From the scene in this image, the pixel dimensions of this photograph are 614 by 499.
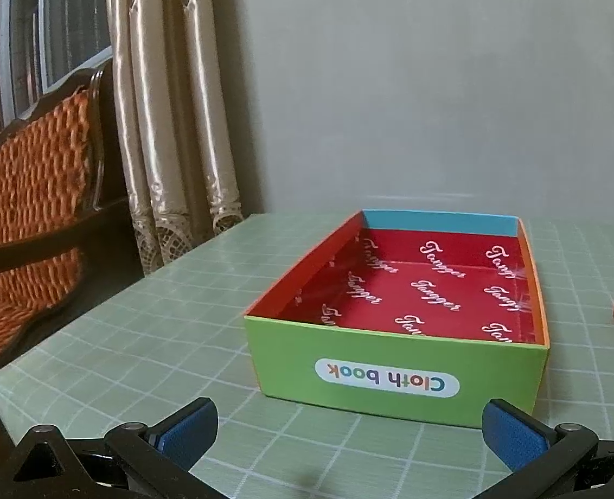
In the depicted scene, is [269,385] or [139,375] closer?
[269,385]

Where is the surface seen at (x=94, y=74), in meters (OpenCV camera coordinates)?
(-0.477, -0.403, 0.758)

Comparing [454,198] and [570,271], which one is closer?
[570,271]

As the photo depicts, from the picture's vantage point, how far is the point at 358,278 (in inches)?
15.95

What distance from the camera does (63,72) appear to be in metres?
1.23

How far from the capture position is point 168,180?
0.70 meters

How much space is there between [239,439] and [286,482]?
46 mm

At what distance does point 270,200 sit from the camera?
80.4 cm

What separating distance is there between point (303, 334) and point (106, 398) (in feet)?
0.55

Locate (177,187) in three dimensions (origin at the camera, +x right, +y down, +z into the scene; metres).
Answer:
(-0.239, -0.118, 0.719)

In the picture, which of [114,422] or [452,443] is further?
[114,422]

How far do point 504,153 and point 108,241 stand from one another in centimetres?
75.7

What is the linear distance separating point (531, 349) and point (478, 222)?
0.24m

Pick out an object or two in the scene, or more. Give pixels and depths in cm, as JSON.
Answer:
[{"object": "open box", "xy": [395, 363], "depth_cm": 19.8}]

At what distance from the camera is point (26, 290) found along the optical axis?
0.97 metres

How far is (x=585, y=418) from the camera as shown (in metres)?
0.18

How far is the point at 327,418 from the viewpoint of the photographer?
0.726 feet

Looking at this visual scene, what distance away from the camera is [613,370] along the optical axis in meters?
0.21
